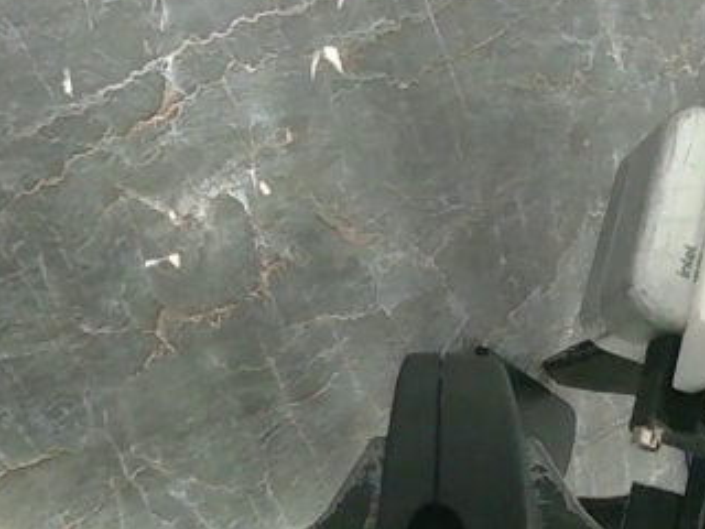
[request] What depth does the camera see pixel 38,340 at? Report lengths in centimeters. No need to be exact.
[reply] It's roughly 20 cm from the lens.
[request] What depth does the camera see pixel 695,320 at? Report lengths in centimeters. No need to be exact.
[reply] It's roughly 16 cm from the lens.
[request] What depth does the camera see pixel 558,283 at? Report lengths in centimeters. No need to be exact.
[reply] It's roughly 33 cm from the lens.
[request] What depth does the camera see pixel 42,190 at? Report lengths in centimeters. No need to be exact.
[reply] It's roughly 20 cm from the lens.
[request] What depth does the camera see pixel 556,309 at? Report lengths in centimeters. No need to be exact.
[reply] It's roughly 33 cm from the lens.
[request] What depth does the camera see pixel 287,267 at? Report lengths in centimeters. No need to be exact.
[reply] It's roughly 25 cm from the lens.
